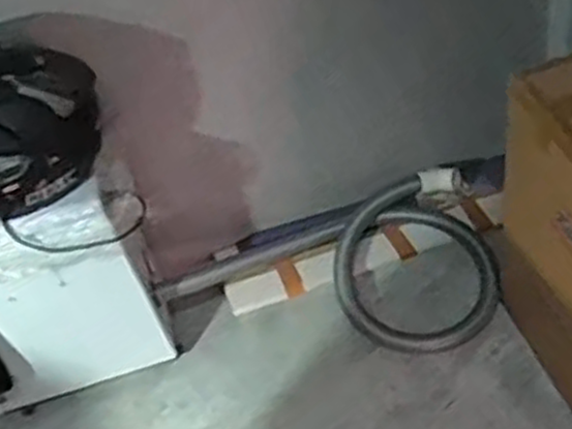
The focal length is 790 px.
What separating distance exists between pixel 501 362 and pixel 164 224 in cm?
85.1

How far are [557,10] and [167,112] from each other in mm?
901

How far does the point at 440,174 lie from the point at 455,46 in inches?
12.80

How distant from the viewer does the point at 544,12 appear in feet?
5.844

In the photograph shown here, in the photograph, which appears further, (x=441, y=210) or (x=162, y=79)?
(x=441, y=210)

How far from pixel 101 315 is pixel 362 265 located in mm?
649

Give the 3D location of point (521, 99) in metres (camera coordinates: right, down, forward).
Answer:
(0.428, -0.210, 1.403)

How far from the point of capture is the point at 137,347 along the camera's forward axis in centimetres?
174.6

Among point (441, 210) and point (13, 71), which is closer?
point (13, 71)

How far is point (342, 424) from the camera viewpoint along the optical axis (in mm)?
1594

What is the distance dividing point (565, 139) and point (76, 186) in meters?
0.854

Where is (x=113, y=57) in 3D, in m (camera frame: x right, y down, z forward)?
(-0.343, -0.317, 1.712)

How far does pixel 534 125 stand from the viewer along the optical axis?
1.380m

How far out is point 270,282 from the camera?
194.2 centimetres

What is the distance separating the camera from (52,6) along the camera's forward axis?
1.646m

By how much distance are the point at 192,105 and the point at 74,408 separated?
2.321ft

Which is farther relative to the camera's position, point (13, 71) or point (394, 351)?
point (394, 351)

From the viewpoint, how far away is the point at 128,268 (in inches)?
63.65

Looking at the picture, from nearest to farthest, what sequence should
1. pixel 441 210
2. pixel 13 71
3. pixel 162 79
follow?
pixel 13 71
pixel 162 79
pixel 441 210

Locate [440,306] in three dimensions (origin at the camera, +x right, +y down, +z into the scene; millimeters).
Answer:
(385, 231, 1937)

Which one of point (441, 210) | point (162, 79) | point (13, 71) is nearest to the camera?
point (13, 71)

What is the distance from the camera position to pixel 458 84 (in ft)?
6.502

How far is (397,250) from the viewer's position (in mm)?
1969
